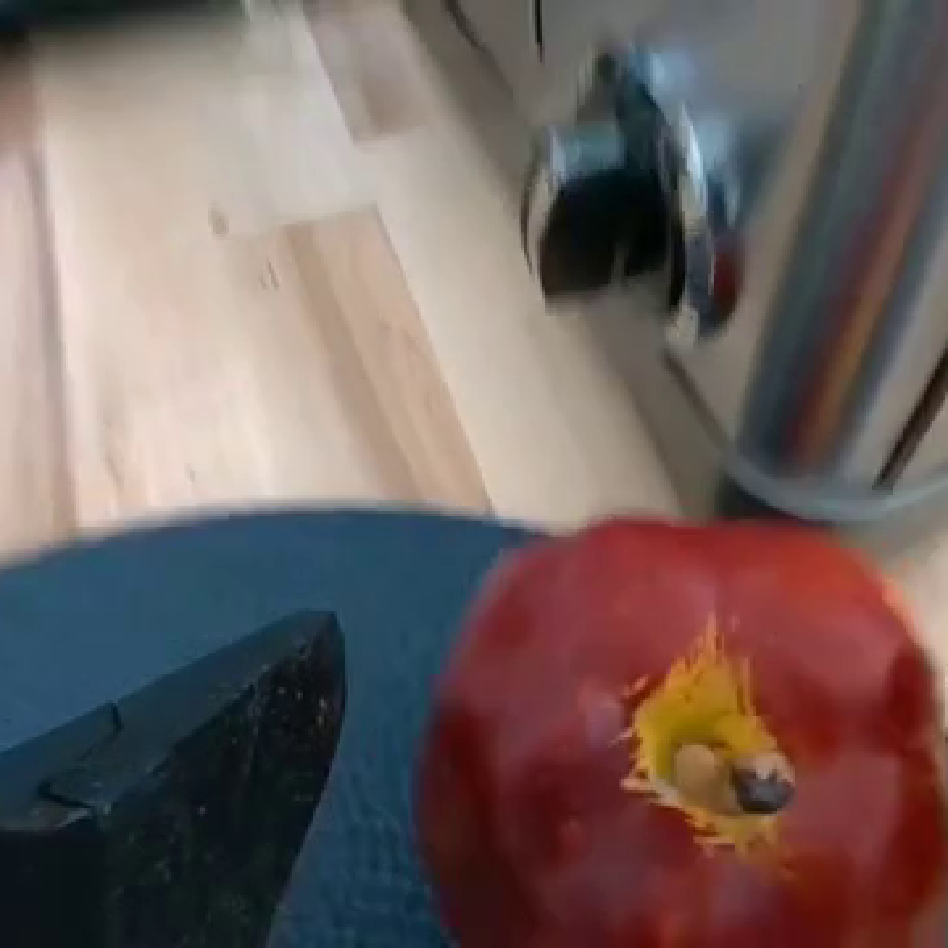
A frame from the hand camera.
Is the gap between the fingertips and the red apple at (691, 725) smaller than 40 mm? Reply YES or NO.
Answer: YES
